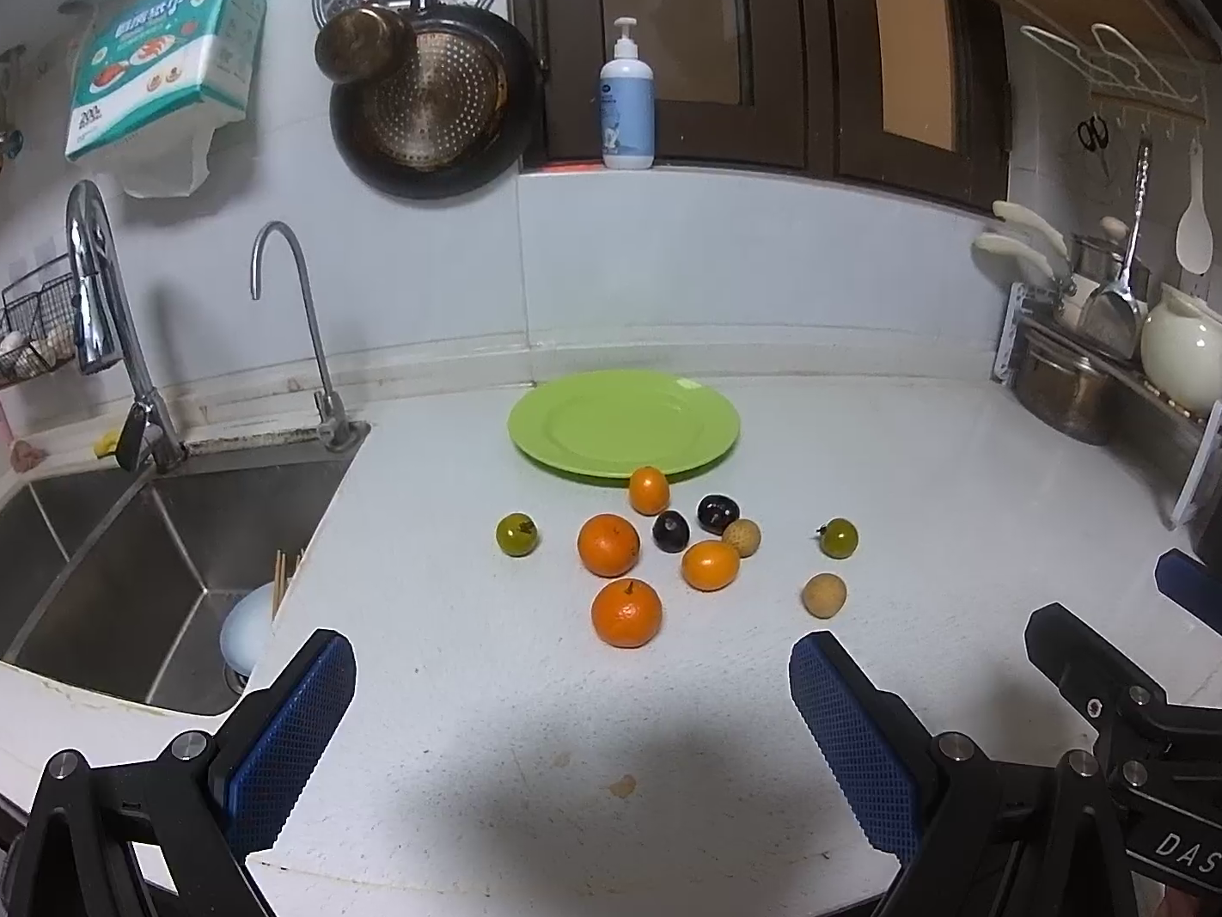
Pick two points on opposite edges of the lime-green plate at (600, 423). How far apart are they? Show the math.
Real span ≈ 21.4 cm
Edge pixels: (508, 424), (739, 424)
Span in pixels = 739 - 508 = 231 px
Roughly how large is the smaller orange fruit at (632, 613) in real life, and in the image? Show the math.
Real span ≈ 3.9 cm
Edge pixels: (591, 613), (662, 613)
Span in pixels = 662 - 591 = 71 px
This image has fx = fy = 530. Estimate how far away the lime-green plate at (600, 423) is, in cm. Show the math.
Distance from the camera = focal length · real span / span in pixels = 530 · 21.4 / 231 = 49.1 cm
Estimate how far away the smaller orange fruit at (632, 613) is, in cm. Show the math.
Distance from the camera = focal length · real span / span in pixels = 530 · 3.9 / 71 = 29.1 cm
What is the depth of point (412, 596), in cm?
33.1
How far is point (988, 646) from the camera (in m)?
0.252
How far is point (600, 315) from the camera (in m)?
0.581
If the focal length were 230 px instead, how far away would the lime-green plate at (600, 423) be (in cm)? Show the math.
Distance from the camera = focal length · real span / span in pixels = 230 · 21.4 / 231 = 21.3 cm
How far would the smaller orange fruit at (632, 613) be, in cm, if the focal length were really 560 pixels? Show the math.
Distance from the camera = focal length · real span / span in pixels = 560 · 3.9 / 71 = 30.8 cm
